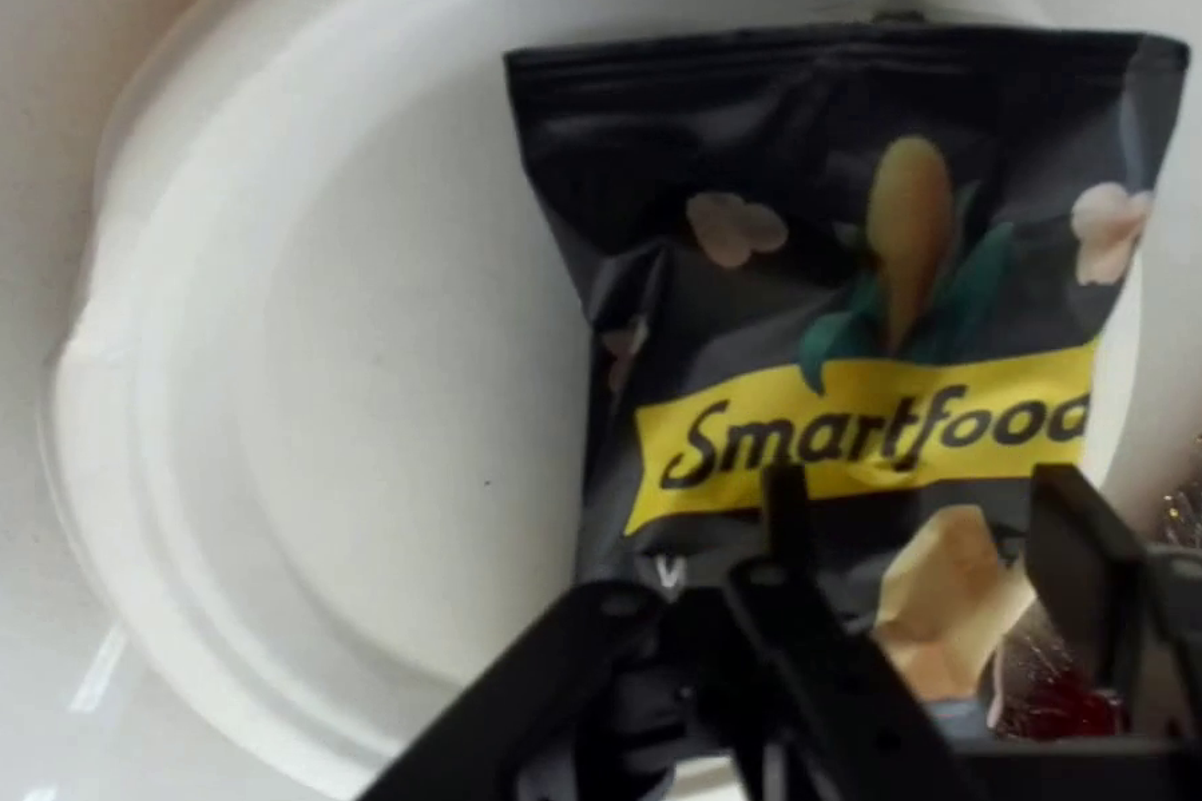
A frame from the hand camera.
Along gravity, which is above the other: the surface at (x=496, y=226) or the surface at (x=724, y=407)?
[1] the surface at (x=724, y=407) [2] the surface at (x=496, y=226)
1
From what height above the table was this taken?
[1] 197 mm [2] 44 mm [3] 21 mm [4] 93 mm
1
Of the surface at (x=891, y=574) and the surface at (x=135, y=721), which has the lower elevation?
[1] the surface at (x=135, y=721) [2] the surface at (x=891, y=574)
1
